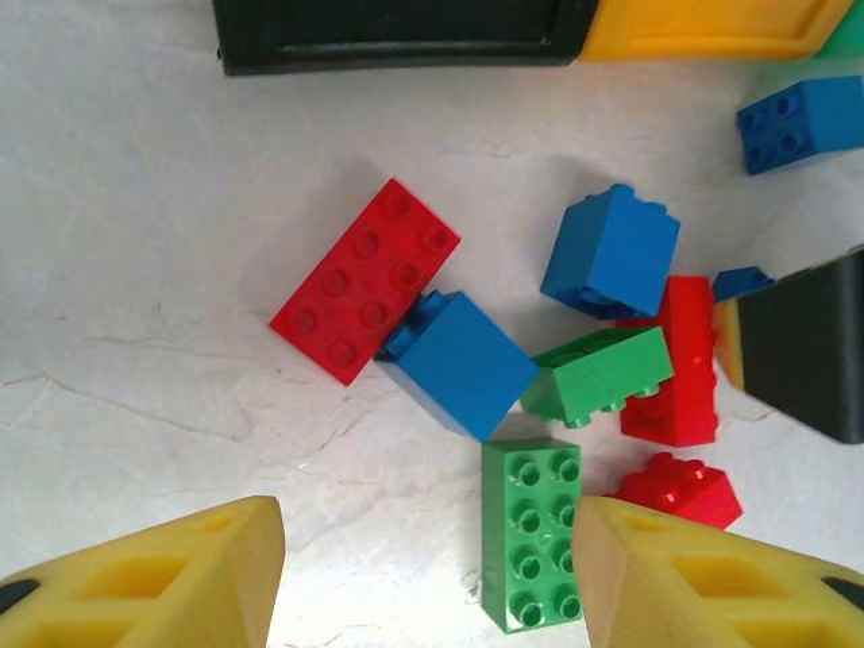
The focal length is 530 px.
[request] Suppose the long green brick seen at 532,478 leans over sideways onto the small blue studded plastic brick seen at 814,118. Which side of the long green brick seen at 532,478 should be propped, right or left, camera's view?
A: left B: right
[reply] B
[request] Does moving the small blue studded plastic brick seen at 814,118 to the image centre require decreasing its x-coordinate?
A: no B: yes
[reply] B
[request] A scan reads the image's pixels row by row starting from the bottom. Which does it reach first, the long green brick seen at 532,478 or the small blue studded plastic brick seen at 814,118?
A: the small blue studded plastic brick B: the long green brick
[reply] B
